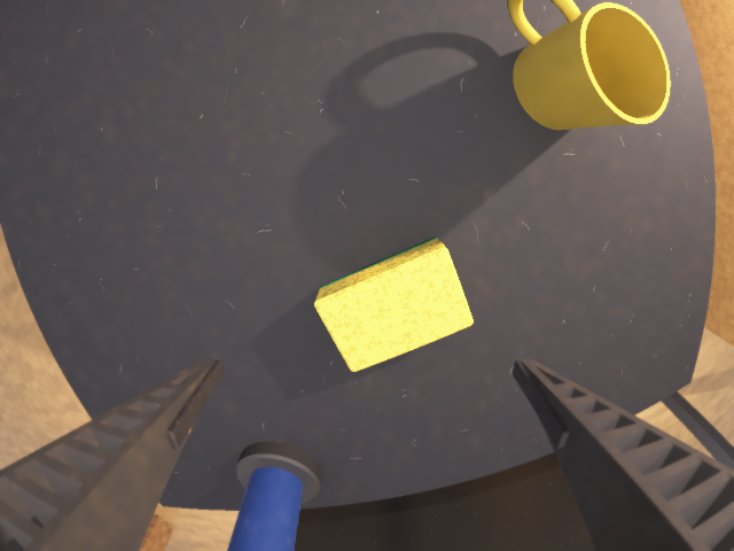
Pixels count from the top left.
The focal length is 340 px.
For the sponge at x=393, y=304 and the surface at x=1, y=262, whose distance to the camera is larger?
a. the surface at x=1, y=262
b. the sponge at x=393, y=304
a.

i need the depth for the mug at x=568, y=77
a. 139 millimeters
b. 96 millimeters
a.

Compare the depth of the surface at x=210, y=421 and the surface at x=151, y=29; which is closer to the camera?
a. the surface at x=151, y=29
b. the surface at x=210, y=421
a.

